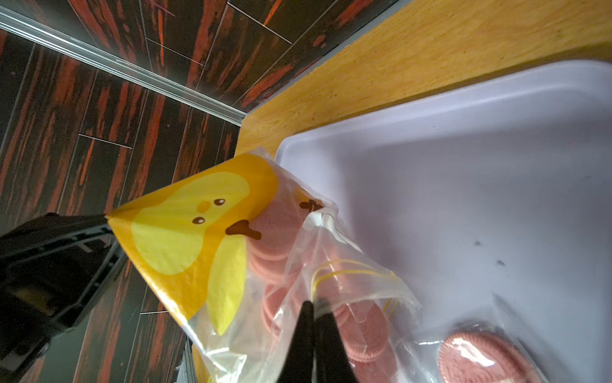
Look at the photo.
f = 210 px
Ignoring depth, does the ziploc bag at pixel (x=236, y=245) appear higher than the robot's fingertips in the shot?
Yes
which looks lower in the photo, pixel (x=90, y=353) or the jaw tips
Pixel (x=90, y=353)
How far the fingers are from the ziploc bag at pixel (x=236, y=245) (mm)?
Around 60mm
